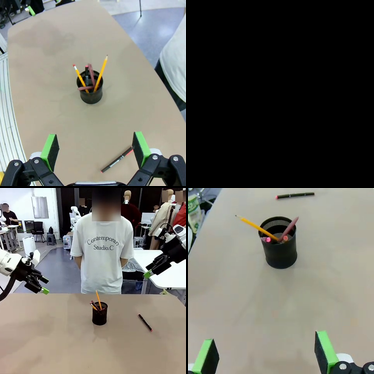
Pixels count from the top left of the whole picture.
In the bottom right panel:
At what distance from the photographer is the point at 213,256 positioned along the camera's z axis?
19.54 inches

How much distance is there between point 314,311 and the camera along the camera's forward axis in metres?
0.400

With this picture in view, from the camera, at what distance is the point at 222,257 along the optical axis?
0.491m

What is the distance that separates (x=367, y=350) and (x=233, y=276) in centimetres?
37.0

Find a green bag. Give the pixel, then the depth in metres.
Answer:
(191, 208), 1.554 metres

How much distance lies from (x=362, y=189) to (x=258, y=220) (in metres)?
0.414

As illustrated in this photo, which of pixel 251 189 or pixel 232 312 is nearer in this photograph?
pixel 232 312

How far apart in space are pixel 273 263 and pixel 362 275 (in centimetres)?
22.6

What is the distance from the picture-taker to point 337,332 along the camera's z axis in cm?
37.3

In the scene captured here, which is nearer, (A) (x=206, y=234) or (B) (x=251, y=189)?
(A) (x=206, y=234)

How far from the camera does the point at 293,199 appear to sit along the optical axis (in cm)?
57.3

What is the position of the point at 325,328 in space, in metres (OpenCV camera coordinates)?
(0.098, 0.103, 0.380)

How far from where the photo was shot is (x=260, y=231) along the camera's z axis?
0.372m

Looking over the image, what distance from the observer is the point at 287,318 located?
1.306 feet

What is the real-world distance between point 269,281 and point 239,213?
0.925 feet

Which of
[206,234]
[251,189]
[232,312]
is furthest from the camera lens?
[251,189]

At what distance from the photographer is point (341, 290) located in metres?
0.415

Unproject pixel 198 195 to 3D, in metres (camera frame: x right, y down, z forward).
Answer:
(-1.027, -1.116, 1.975)
